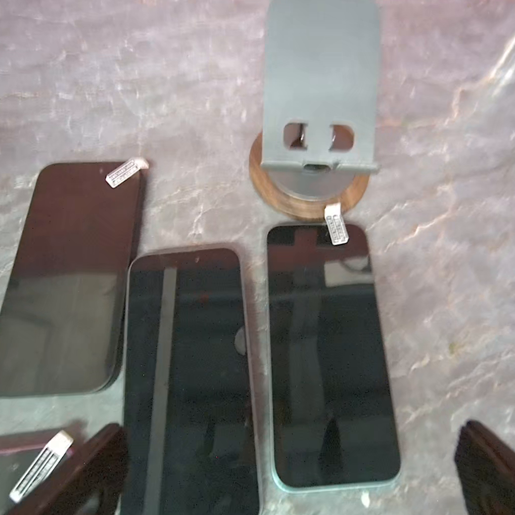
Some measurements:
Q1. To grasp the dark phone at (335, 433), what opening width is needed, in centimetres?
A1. It measures about 6.8 cm.

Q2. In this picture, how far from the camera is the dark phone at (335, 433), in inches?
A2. I'd say 7.4 in.

